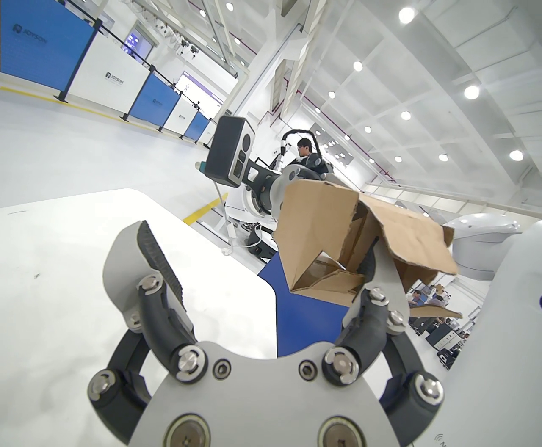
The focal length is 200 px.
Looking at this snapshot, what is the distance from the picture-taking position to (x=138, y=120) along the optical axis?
435.8 cm

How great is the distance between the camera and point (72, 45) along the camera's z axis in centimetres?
214.4

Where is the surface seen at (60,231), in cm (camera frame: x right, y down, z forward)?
(-37.3, 0.4, 35.0)

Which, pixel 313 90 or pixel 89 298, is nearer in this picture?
pixel 89 298

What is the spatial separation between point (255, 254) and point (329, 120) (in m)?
6.280

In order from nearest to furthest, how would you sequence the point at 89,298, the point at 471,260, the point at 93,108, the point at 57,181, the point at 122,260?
the point at 122,260, the point at 89,298, the point at 471,260, the point at 57,181, the point at 93,108

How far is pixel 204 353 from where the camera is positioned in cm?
6.2

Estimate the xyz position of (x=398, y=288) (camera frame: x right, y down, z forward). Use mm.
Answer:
(60, 26, 89)

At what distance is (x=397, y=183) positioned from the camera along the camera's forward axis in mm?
7013

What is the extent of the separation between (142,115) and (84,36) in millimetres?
1802

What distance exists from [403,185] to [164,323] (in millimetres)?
8455

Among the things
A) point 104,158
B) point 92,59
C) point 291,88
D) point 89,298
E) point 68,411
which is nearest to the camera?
point 68,411

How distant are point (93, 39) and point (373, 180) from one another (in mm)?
7866

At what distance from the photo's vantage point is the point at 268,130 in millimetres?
6827

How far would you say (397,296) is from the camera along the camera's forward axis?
0.086 meters

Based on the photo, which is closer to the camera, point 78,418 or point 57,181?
point 78,418

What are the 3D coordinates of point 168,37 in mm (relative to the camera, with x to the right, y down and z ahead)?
(-2602, -5208, 5147)

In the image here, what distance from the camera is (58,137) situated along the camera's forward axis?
6.029 feet

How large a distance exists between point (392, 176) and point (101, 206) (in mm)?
8371

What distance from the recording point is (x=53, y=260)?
0.304m

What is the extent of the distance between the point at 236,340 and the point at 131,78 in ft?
14.712

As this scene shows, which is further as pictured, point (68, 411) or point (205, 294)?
point (205, 294)

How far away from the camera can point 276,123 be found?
682.5 centimetres
